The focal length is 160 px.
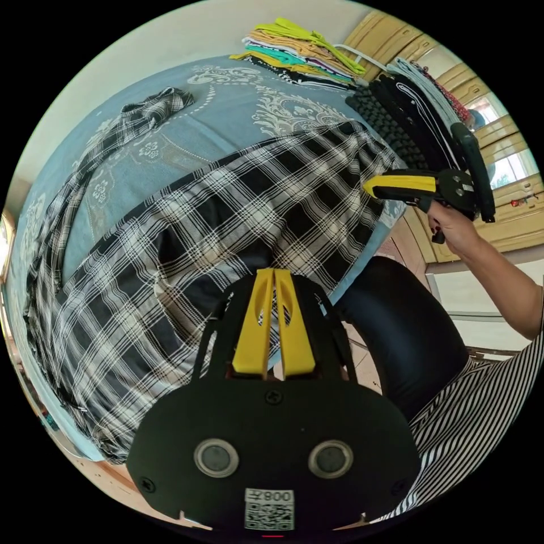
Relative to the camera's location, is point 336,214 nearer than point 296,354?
No

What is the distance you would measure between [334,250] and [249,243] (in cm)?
14.6

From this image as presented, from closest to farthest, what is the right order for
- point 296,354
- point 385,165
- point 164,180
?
point 296,354 → point 164,180 → point 385,165

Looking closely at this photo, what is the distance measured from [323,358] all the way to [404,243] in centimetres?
185.5

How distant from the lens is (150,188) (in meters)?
0.209

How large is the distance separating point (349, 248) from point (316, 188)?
5.20 inches

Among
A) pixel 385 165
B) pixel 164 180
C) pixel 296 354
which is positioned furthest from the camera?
pixel 385 165

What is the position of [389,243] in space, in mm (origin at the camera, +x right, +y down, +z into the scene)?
(1050, -308, 1217)

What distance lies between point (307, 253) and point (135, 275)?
0.929 ft

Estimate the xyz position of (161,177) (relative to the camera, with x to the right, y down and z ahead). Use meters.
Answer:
(-0.210, -0.186, 0.215)

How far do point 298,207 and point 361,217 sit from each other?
0.137 meters

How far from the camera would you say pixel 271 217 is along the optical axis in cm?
24.9

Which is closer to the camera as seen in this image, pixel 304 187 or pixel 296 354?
pixel 296 354

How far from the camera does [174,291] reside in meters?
0.209

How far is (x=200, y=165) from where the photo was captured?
232 mm

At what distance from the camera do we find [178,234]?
217 mm

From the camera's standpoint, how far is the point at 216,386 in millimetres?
49

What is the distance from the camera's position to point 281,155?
0.880 feet

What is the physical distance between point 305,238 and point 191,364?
10.67 inches

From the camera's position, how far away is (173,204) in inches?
8.51

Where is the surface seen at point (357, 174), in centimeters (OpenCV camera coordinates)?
(19.4, -24.2, 29.8)

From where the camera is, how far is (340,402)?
4.4cm
